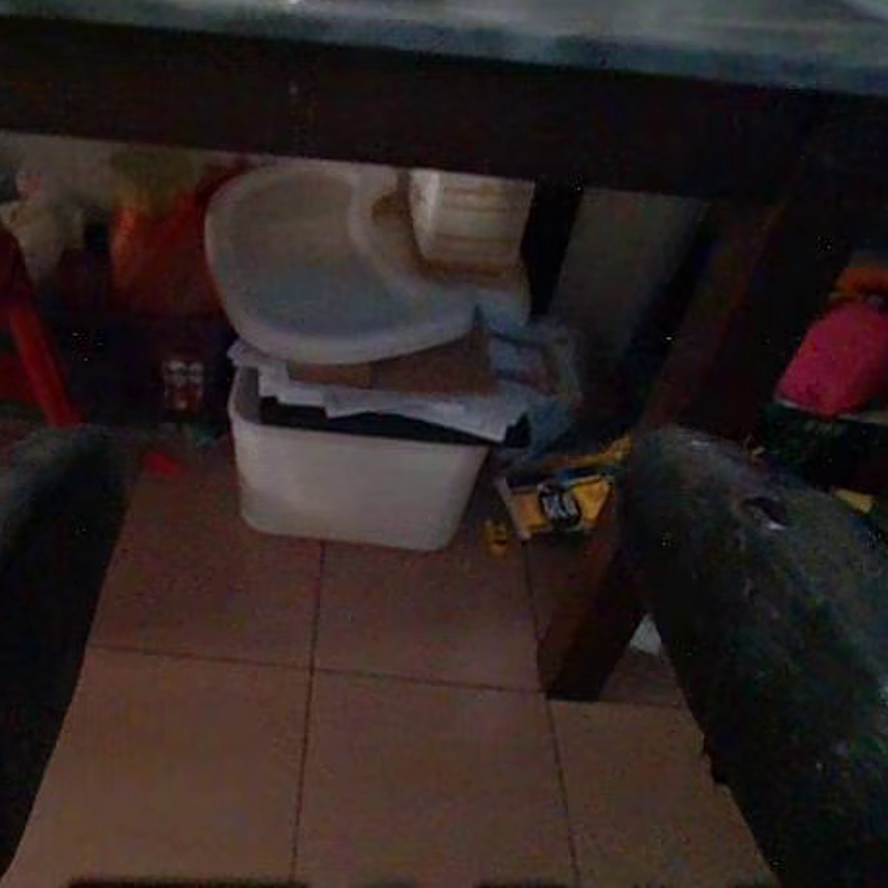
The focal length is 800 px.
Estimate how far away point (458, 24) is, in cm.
42.0
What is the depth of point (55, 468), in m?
0.082
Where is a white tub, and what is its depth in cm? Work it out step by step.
Position in the image: (317, 485)
Edges: (234, 443), (459, 516)
Apparent span = sqrt((459 - 234)^2 + (516 - 443)^2) = 237 px
Real span ≈ 29.1 cm
Distance from the camera = focal length * real span / apparent span = 800 * 29.1 / 237 = 98.2 cm
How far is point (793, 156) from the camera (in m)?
0.467
